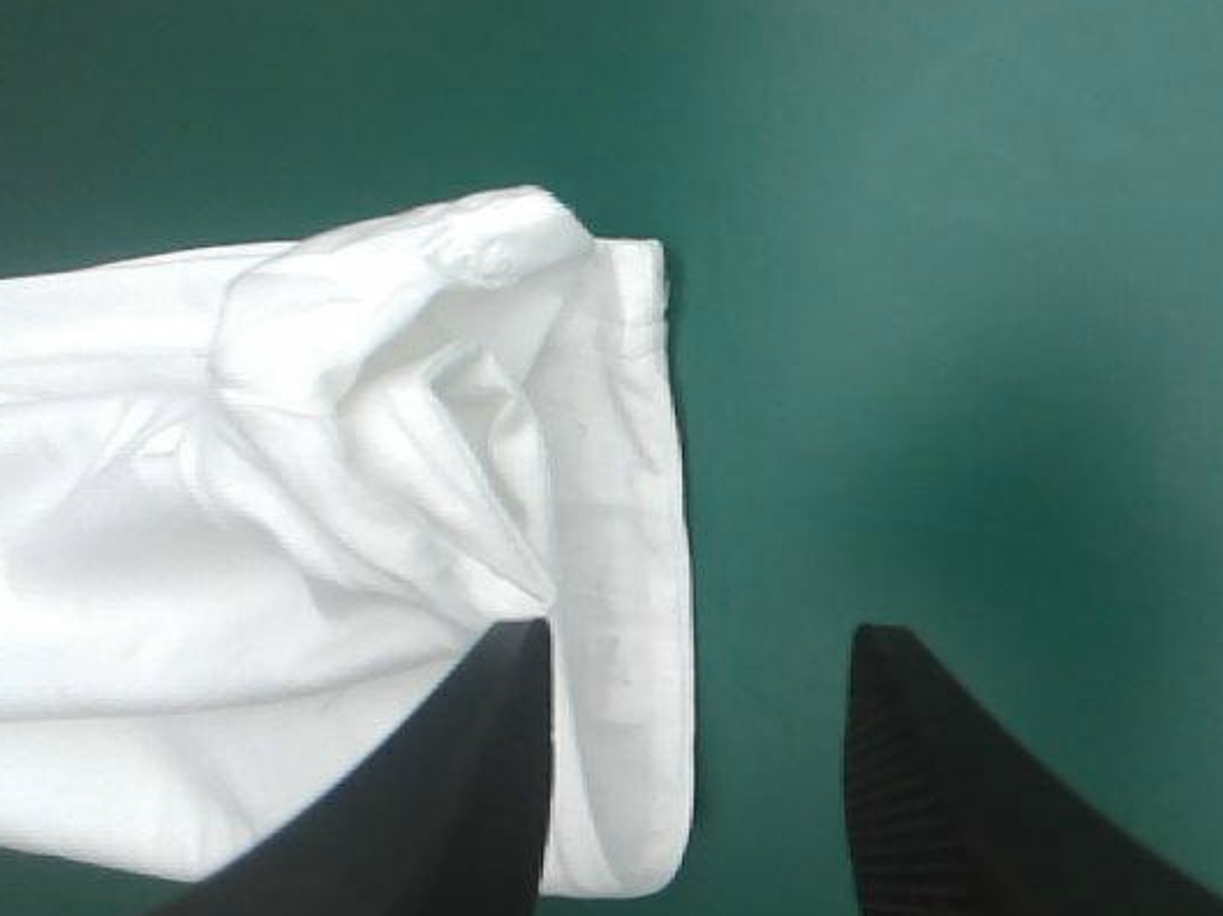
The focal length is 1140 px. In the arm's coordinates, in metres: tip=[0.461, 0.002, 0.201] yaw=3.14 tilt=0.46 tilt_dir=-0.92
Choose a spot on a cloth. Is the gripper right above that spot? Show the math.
Cloth: pixel (146, 556)
Spot straight below the gripper: (855, 565)
Offset right in the picture ≈ -0.159 m
Offset up in the picture ≈ -0.004 m
Picture right, in the arm's axes = (cos(yaw), sin(yaw)) = (cos(3.14), sin(3.14)) = (-1.000, 0.002)
Picture up, in the arm's axes = (-sin(yaw), cos(yaw)) = (-0.002, -1.000)
Move = offset right · picture right + offset up · picture up = -0.159 · (-1.000, 0.002) + (-0.004) · (-0.002, -1.000) = (0.159, 0.004) m
Target = tip + move = (0.461, 0.002) + (0.159, 0.004) = (0.620, 0.006) m
Length of the move = √(0.159² + 0.004²) = 0.159 m
Lined up (within 0.02 m)? 0.159 ≥ 0.02, so no
